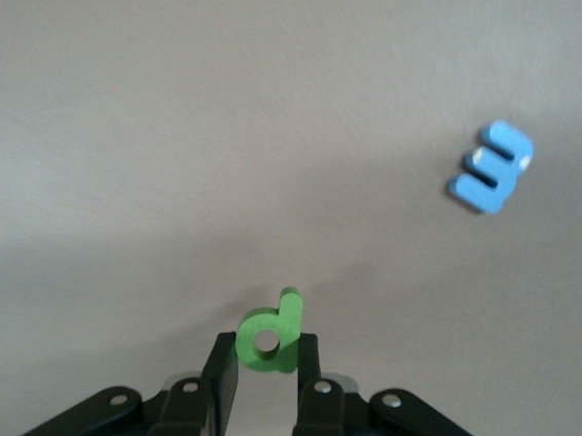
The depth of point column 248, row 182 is one hundred eighty-six millimetres.
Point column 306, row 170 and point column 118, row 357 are one hundred thirty millimetres apart.
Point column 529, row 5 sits one hundred seventy-seven millimetres from the camera.
